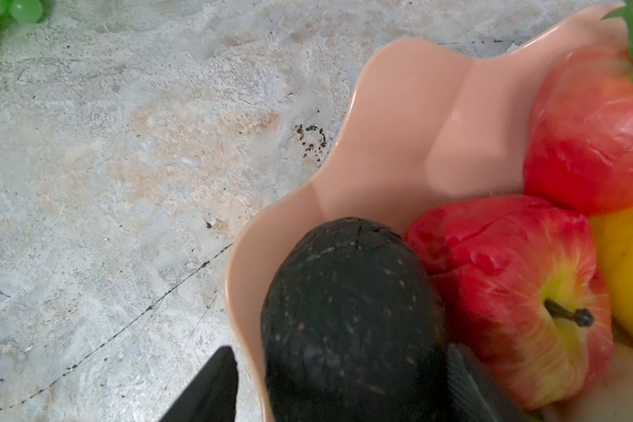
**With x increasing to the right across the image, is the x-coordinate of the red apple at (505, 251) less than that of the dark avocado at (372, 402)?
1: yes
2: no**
2

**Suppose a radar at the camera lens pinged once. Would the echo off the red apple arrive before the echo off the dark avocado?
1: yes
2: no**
2

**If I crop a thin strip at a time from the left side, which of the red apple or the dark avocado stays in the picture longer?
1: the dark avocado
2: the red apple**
2

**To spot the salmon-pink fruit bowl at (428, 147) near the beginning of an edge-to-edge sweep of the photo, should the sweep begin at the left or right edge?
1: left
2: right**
2

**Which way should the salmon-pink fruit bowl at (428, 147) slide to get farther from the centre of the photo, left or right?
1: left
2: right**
2

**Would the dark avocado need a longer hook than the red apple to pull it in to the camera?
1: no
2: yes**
1

